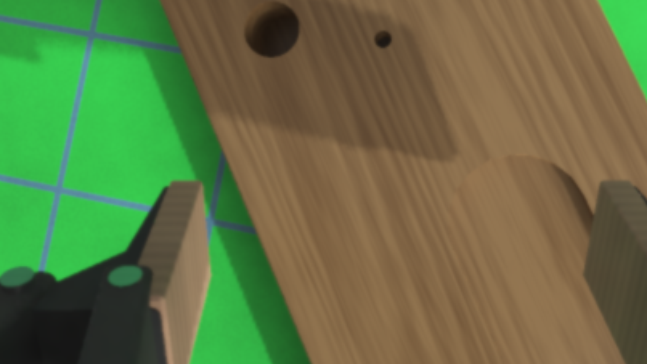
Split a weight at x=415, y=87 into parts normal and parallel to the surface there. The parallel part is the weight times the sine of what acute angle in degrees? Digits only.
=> 0
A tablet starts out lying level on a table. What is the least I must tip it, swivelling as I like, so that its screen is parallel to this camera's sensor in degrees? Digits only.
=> 9
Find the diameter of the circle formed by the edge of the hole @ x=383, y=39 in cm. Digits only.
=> 0.4
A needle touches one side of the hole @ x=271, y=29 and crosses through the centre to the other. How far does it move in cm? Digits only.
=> 1.4
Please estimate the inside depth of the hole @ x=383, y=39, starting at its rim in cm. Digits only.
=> 0.8
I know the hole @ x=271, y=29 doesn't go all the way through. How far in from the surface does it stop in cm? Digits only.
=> 1.9
